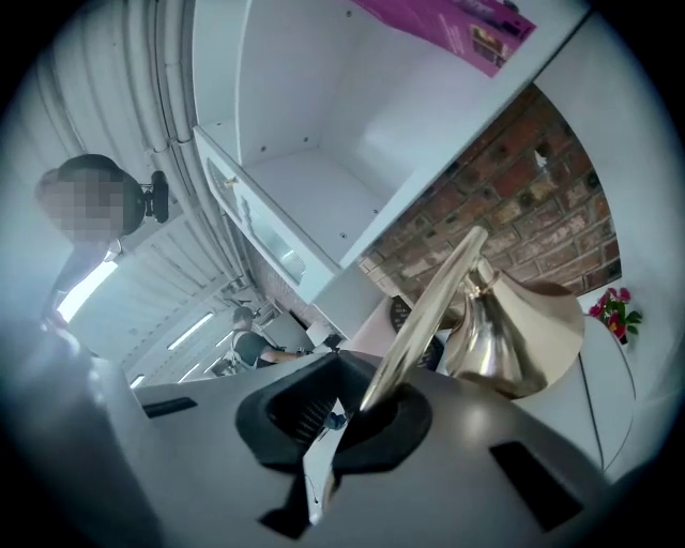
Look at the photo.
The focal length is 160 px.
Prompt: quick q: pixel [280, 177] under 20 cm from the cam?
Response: No.

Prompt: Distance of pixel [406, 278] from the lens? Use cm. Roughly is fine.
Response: 61 cm.

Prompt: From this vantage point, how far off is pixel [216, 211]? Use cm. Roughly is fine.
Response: 132 cm.

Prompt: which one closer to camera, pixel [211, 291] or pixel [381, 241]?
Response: Pixel [381, 241].

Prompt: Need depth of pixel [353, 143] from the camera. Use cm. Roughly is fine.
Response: 35 cm.

